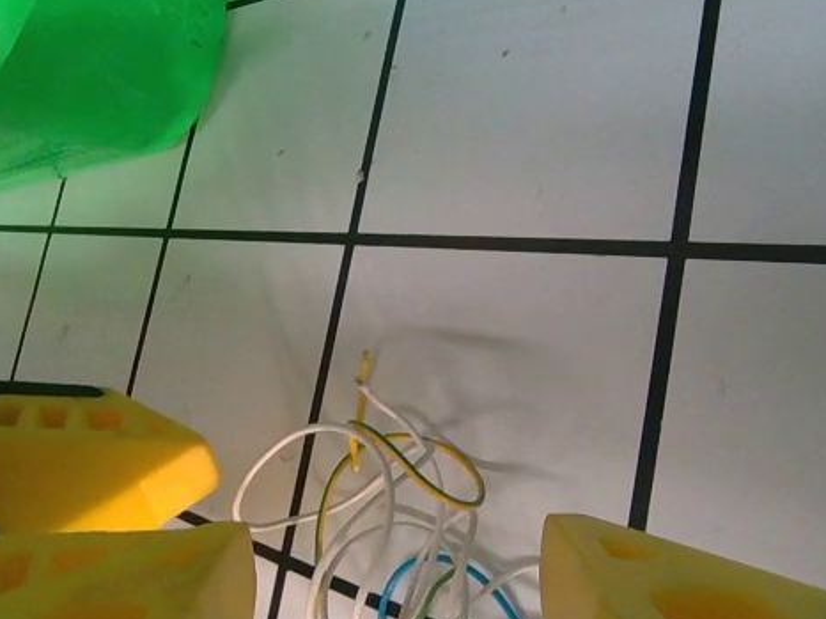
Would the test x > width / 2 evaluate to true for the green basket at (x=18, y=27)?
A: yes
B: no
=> B
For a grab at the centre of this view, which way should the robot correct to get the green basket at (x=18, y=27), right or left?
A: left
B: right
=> A
